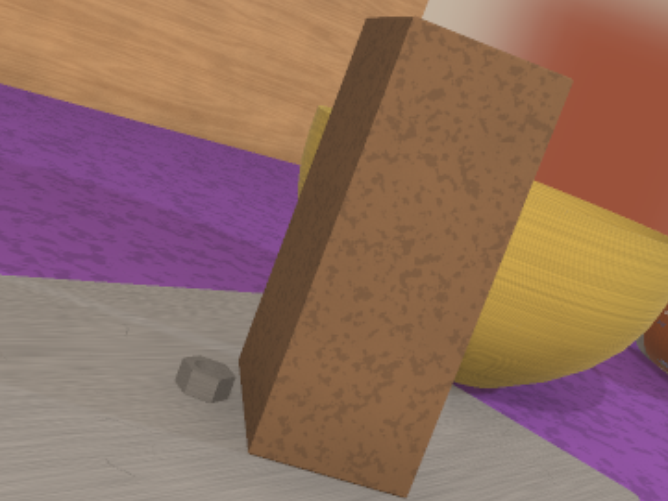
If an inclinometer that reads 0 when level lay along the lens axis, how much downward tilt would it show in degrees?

10 degrees.

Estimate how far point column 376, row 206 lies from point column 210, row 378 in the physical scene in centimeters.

10 centimetres.

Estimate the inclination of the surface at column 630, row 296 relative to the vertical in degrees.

7 degrees.

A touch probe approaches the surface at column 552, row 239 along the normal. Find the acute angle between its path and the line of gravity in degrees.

88 degrees.

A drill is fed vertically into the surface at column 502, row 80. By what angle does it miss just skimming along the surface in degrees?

0 degrees.

